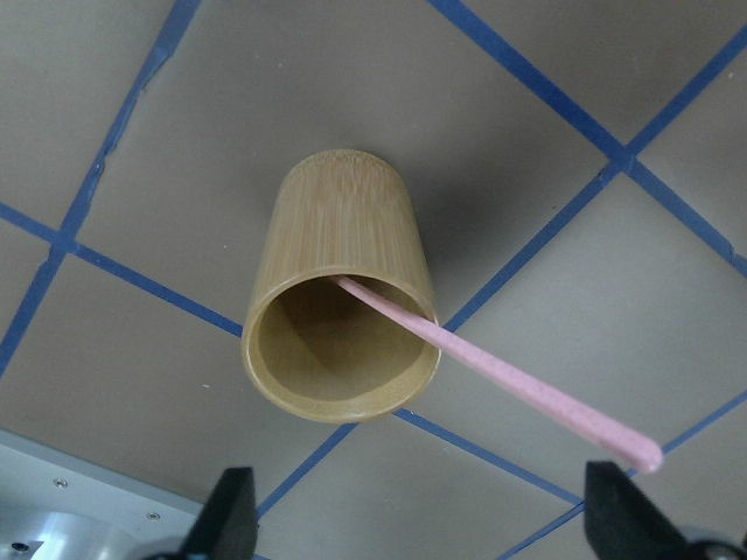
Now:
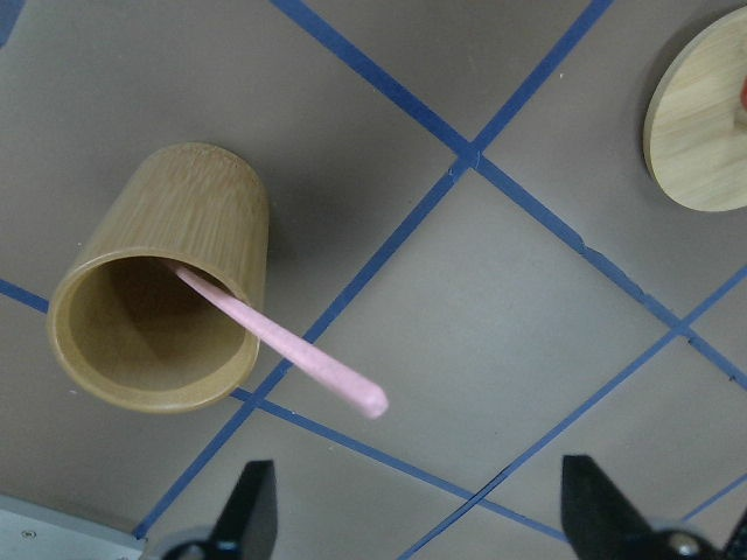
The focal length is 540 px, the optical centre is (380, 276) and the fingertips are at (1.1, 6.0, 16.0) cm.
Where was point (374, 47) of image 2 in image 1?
[534, 49]
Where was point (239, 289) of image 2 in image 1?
[430, 307]
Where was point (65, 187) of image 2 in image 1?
[217, 194]
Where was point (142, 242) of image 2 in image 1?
[341, 260]
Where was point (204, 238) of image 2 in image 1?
[393, 254]
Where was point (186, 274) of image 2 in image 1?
[352, 286]
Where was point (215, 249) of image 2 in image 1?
[404, 265]
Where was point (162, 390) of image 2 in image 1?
[335, 400]
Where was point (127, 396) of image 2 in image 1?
[304, 405]
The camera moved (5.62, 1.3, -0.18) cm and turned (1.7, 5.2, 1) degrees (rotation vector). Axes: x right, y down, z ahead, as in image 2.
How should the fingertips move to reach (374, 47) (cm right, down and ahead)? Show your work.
Same point in image 1: (534, 49)
Lens distortion: small
Without the rotation = (534, 49) rotated by (-1.7, -5.2, -1) degrees = (477, 70)
Parallax in x = 477 - 374 = 103 px
Pixels from centre = 477 - 380 = 97 px
Depth = (focal length · move right - pixels from centre · move ahead) / parallax = (540 · 5.62 - 97 · (-0.18)) / 103 = (3034.8 - (-17.46)) / 103 = 3052.26 / 103 = 29.6 cm
Right of the camera = (x - centre x) · depth / focal length = (374 - 380) · 29.6 / 540 = -0.3 cm
Down from the camera = (y - centre y) · depth / focal length = (47 - 276) · 29.6 / 540 = -12.6 cm
From the fingertips = (right, down, depth) - fingertips = (-0.3, -12.6, 29.6) - (1.1, 6.0, 16.0) = (-1.4, -18.6, 13.6) cm
Between the fingers? no
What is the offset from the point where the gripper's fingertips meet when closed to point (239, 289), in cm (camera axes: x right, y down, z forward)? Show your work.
Same point in image 1: (430, 307)
Lens distortion: small
Without the rotation = (430, 307) rotated by (-1.7, -5.2, -1) degrees = (382, 322)
Parallax in x = 382 - 239 = 143 px
Pixels from centre = 382 - 380 = 2 px
Depth = (focal length · move right - pixels from centre · move ahead) / parallax = (540 · 5.62 - 2 · (-0.18)) / 143 = (3034.8 - (-0.36)) / 143 = 3035.16 / 143 = 21.2 cm
Right of the camera = (x - centre x) · depth / focal length = (239 - 380) · 21.2 / 540 = -5.5 cm
Down from the camera = (y - centre y) · depth / focal length = (289 - 276) · 21.2 / 540 = 0.5 cm
From the fingertips = (right, down, depth) - fingertips = (-5.5, 0.5, 21.2) - (1.1, 6.0, 16.0) = (-6.6, -5.5, 5.2) cm
Between the fingers? no
